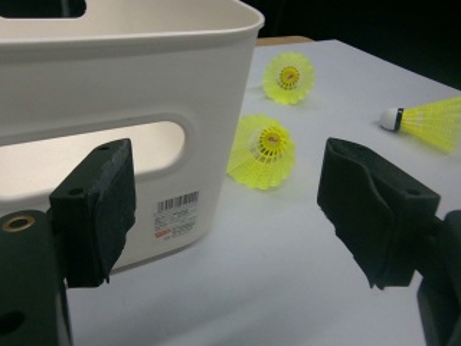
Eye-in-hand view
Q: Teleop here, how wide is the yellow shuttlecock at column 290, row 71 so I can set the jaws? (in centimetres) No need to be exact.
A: 6
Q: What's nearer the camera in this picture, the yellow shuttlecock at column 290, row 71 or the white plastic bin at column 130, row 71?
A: white plastic bin
